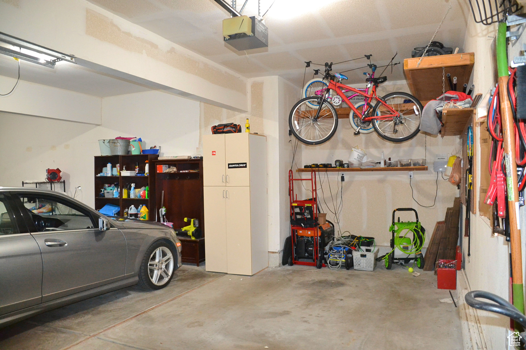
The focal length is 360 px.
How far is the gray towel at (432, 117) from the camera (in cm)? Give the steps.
Opposite edges: (436, 100), (430, 133)
Real size ≈ 30.7 cm
Size in the image = √((436 − 430)² + (133 − 100)²) = 34 px
Depth = focal length × real size ÷ size in the image = 360 × 30.7 ÷ 34 = 325.1 cm
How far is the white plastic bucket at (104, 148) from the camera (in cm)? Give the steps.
Opposite edges: (104, 139), (104, 155)
Real size ≈ 28.7 cm
Size in the image = 155 − 139 = 16 px
Depth = focal length × real size ÷ size in the image = 360 × 28.7 ÷ 16 = 645.8 cm
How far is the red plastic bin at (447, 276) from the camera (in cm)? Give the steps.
Opposite edges: (446, 259), (446, 289)
Real size ≈ 35.7 cm
Size in the image = 289 − 259 = 30 px
Depth = focal length × real size ÷ size in the image = 360 × 35.7 ÷ 30 = 428.4 cm
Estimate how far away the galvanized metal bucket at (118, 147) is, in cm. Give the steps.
Opposite edges: (109, 144), (129, 144)
Real size ≈ 36.1 cm
Size in the image = 129 − 109 = 20 px
Depth = focal length × real size ÷ size in the image = 360 × 36.1 ÷ 20 = 649.8 cm
